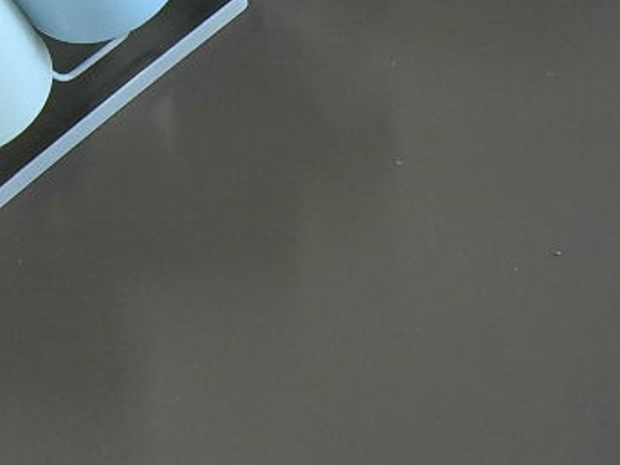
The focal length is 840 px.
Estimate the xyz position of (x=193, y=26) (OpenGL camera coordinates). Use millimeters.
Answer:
(-59, 106, -438)

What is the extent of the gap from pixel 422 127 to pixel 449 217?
48 millimetres

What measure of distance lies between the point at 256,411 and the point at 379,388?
0.059 meters

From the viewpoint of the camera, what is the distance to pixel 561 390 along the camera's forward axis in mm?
387

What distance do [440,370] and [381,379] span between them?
0.029m

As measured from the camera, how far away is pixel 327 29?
433 millimetres

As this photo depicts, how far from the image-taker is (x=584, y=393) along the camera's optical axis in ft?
1.262

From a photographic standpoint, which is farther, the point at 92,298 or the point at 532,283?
the point at 92,298

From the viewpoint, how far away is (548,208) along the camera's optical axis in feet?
1.316

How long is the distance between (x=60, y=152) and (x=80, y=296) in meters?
0.073

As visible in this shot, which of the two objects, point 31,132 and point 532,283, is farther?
point 31,132

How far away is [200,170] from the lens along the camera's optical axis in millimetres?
430

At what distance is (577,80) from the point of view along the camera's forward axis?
40.9 centimetres

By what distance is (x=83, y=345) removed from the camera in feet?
1.392

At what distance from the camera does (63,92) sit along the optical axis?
0.443 meters

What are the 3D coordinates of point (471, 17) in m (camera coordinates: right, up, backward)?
(0.083, 0.111, -0.423)

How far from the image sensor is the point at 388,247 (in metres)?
0.410

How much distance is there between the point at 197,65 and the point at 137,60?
3.0 centimetres

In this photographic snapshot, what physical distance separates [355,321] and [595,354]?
116 millimetres

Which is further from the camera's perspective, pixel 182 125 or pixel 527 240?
pixel 182 125

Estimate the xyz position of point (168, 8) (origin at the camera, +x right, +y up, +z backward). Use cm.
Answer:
(-7.2, 11.5, -44.0)
